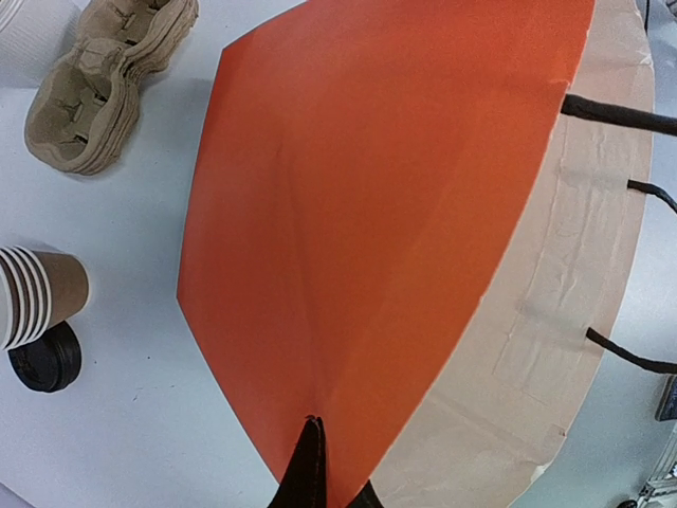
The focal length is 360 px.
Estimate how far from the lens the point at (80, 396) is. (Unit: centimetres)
It's about 33.4 centimetres away.

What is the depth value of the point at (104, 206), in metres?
0.329 metres, roughly.

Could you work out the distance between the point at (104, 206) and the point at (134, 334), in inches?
My estimate is 5.5 inches.

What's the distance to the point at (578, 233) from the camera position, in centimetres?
About 30.4 centimetres from the camera.

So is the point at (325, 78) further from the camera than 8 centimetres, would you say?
Yes.

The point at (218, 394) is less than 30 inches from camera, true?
Yes.

